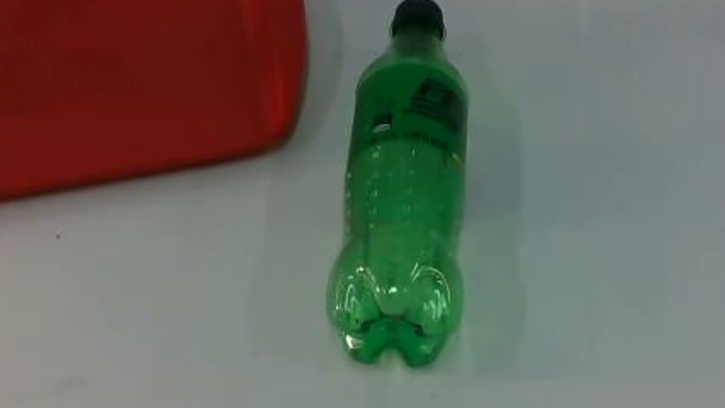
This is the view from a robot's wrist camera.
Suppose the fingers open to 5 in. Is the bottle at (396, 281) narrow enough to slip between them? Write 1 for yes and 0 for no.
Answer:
1
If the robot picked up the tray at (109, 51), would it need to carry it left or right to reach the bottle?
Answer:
right
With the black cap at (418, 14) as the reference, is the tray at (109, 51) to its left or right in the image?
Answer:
left
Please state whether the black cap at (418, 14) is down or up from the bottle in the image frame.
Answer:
up
